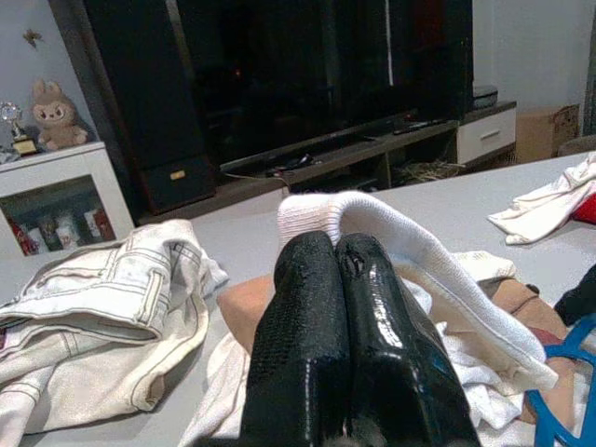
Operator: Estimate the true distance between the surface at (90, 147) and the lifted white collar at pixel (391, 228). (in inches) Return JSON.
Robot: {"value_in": 45.8}
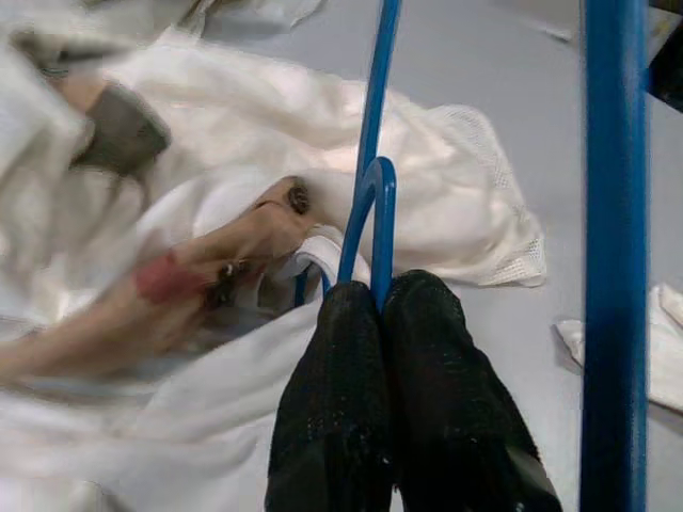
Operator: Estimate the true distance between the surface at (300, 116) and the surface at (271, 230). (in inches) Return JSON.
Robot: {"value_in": 5.2}
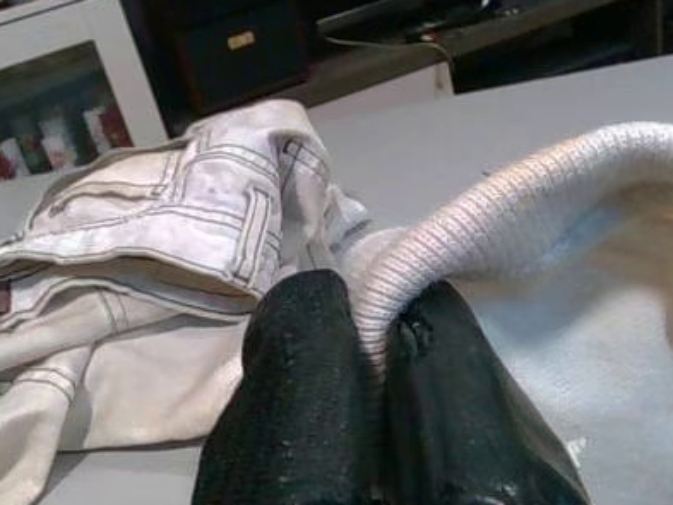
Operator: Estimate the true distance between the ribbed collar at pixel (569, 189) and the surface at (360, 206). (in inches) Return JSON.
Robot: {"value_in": 16.3}
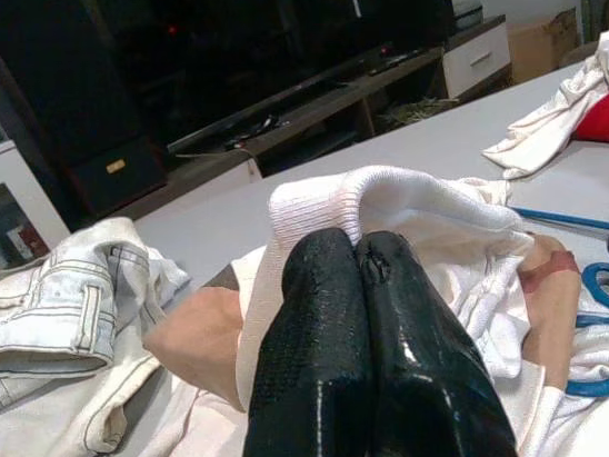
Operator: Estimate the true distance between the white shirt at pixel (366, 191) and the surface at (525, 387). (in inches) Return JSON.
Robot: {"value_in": 6.1}
